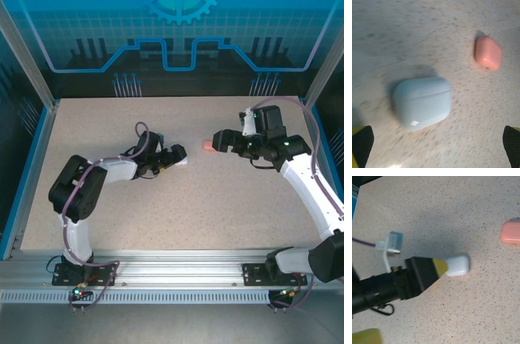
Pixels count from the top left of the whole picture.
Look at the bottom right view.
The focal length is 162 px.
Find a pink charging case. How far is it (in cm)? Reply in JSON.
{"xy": [517, 232], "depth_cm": 30.0}
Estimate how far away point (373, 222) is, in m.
0.601
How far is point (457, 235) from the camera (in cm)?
39.4
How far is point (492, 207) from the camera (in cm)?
35.9
